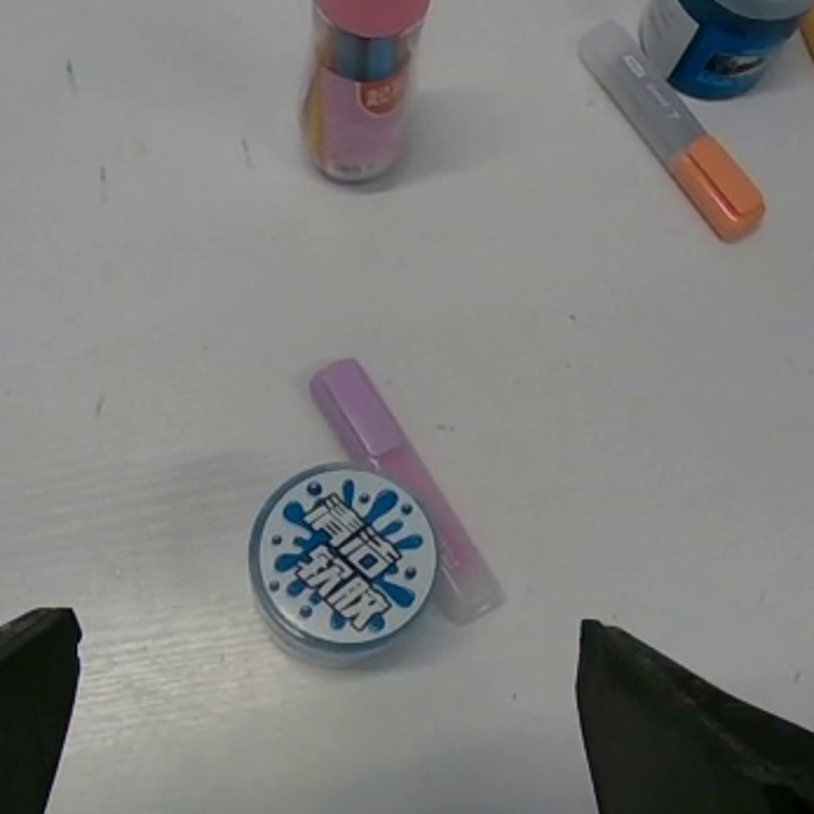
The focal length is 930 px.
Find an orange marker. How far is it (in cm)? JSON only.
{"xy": [721, 191], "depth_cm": 40.4}
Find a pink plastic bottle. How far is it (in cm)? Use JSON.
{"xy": [371, 3], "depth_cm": 30.4}
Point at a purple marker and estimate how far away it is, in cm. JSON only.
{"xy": [346, 395], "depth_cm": 37.1}
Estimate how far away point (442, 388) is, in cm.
39.1
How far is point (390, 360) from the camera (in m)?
0.392
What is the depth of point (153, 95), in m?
0.409
